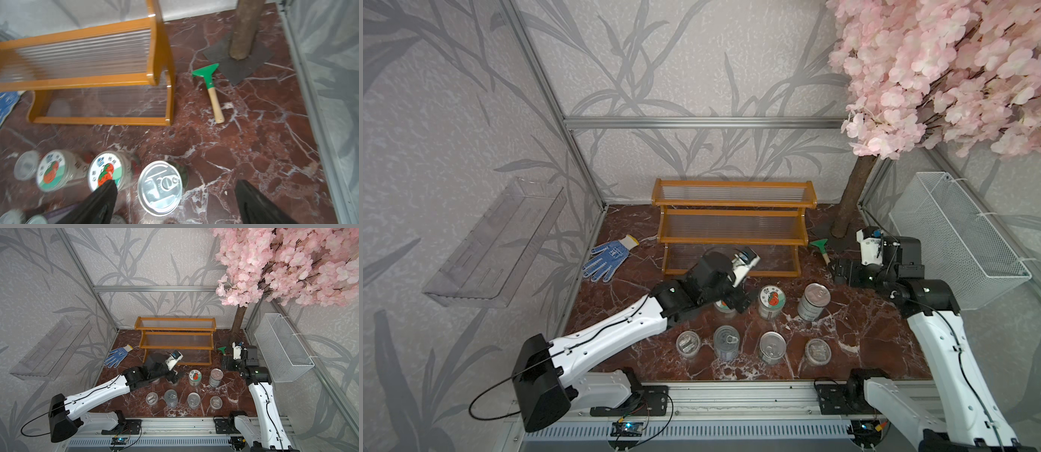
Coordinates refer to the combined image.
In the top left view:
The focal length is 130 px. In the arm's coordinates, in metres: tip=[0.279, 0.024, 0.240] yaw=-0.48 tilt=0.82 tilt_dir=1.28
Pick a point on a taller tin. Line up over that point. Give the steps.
Taller tin: at (159, 187)
Spot straight below the gripper: (194, 167)
Gap right in the picture ≈ -0.051 m
Gap up in the picture ≈ -0.025 m
Picture right, in the arm's axes = (cos(yaw), sin(yaw)) = (cos(-0.48), sin(-0.48)) = (0.887, -0.462)
Picture up, in the arm's axes = (-sin(yaw), cos(yaw)) = (0.462, 0.887)
Move = gap right × picture right + gap up × picture up = -0.051 × (0.887, -0.462) + (-0.025) × (0.462, 0.887) = (-0.057, 0.001) m
New position = tip + move = (0.279, 0.024) + (-0.057, 0.001) = (0.222, 0.025) m
Distance to move = √((-0.057)² + 0.001²) = 0.057 m
Already lined up (within 0.02 m)? 0.057 ≥ 0.02, so no
